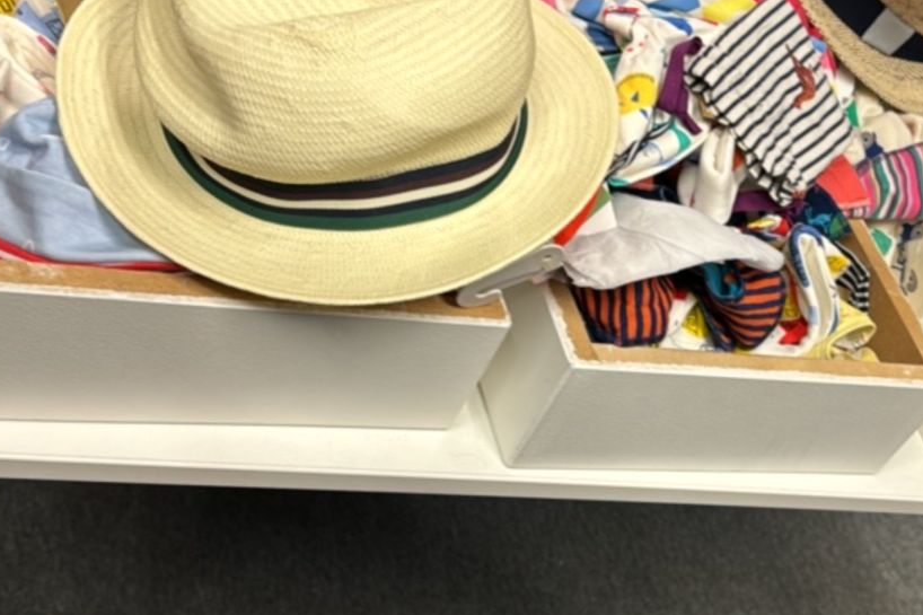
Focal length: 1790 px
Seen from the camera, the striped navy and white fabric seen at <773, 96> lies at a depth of 1165 mm.
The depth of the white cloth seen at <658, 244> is 1078 mm.
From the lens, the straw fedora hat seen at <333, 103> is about 893 mm away.
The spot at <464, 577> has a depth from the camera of 1633 mm.
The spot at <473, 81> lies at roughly 927 mm from the camera.
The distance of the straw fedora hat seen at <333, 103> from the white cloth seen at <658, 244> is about 255 mm.
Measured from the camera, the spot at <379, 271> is 944 mm away.
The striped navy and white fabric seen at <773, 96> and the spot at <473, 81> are 297 mm apart.
